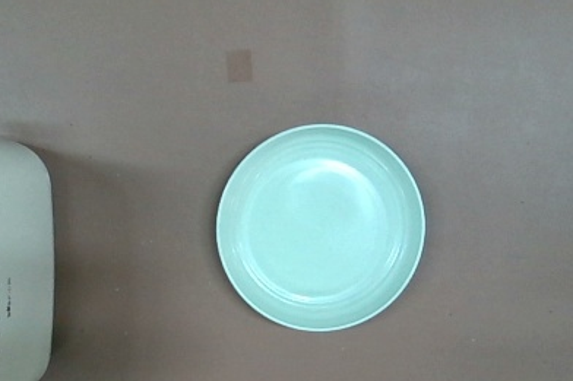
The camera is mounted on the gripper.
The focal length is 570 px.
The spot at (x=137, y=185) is 0.000 meters above the table.
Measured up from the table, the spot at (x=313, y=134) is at 0.019 meters.
